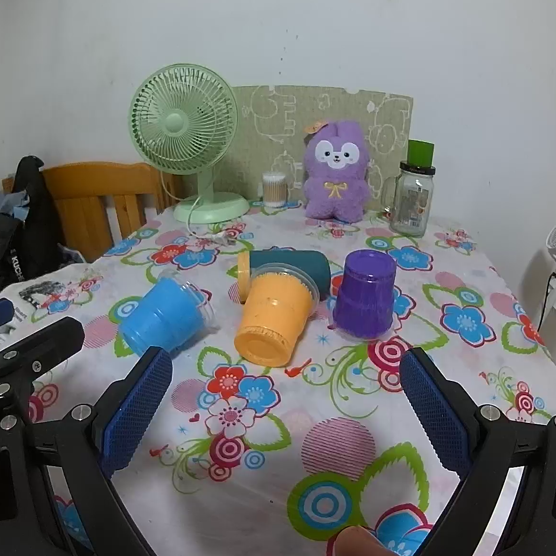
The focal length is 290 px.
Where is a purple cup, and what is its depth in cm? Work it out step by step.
Position in the image: (366, 294)
Edges: (357, 337), (378, 251)
Apparent size = √((378 − 357)² + (337 − 251)²) = 89 px
Actual size ≈ 9.2 cm
Depth = focal length × actual size / apparent size = 290 × 9.2 / 89 = 30.0 cm
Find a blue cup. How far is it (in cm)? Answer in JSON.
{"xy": [165, 318], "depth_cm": 25.4}
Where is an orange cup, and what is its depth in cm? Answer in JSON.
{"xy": [275, 318], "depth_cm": 25.3}
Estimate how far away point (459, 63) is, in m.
0.456
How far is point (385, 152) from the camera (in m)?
0.606
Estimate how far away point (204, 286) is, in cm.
38.8
